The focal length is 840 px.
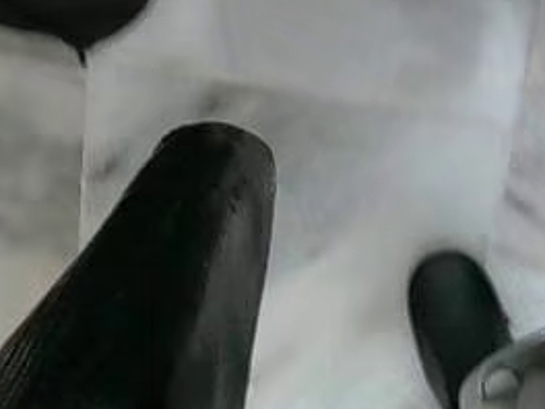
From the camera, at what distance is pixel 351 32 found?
680 mm

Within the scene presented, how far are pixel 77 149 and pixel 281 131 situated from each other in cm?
22.5

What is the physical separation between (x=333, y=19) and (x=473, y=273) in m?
0.234

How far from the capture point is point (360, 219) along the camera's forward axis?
0.680 metres

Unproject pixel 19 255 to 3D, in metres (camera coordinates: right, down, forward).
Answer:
(-0.228, 0.043, 0.824)

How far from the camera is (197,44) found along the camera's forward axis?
27.72 inches

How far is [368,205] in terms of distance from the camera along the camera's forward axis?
2.226 feet

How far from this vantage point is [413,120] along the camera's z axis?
670 mm

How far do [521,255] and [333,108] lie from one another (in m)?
0.190

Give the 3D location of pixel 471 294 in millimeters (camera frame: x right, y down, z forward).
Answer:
(150, 67, 635)

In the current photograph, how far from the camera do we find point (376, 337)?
67.8cm

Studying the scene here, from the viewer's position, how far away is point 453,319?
0.628 metres

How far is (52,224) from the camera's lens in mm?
813

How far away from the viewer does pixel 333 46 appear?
683mm

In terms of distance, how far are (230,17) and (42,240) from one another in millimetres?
280

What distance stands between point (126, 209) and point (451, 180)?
0.600 m

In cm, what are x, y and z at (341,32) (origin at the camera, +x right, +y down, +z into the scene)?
(5.6, -14.2, 68.2)

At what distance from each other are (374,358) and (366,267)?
0.071 metres
